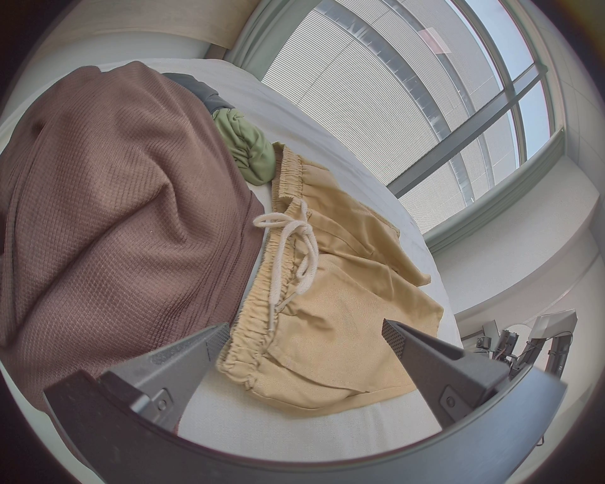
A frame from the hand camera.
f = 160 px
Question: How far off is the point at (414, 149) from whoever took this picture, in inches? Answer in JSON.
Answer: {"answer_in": 42.8}

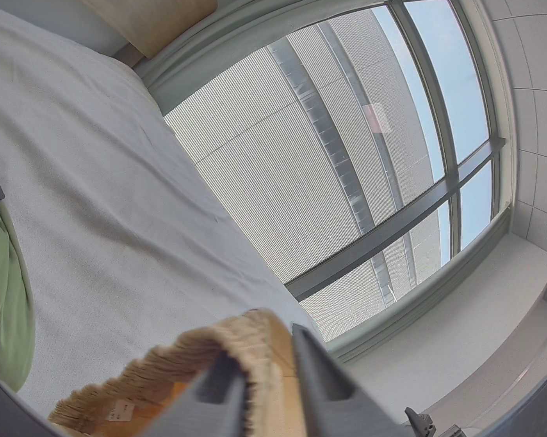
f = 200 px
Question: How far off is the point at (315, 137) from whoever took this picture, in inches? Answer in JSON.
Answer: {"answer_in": 43.3}

